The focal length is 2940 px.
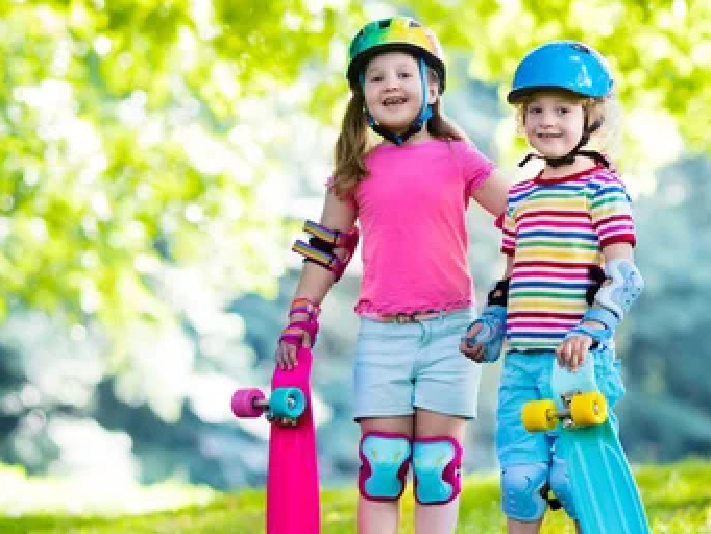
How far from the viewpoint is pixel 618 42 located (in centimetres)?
1826

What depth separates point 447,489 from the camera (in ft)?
30.2

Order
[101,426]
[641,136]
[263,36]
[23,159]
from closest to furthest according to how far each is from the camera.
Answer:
[263,36]
[641,136]
[23,159]
[101,426]

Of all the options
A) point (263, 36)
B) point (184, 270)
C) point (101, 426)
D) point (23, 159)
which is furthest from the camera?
point (101, 426)

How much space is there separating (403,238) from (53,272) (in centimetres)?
1723

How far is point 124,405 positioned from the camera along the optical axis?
47.8 m

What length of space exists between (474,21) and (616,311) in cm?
1210

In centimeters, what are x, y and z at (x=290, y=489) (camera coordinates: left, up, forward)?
(21, -71, 937)

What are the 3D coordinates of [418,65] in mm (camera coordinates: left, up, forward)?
(-202, 648, 9457)

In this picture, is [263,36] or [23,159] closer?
[263,36]

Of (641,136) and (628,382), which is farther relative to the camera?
(628,382)

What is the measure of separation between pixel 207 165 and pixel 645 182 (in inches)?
150

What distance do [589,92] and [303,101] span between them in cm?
1589

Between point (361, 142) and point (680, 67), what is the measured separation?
9.54 metres

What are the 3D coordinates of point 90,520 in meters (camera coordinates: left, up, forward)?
(1.54, -1.48, 17.14)

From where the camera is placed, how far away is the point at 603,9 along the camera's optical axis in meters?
18.5

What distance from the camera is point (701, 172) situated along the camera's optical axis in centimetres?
6488

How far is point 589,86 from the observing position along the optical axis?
878cm

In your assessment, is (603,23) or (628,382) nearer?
(603,23)

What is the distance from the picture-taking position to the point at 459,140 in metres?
9.65

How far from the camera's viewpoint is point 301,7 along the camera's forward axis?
685 inches

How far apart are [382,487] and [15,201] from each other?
1594 centimetres

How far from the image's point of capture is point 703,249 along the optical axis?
2332 inches
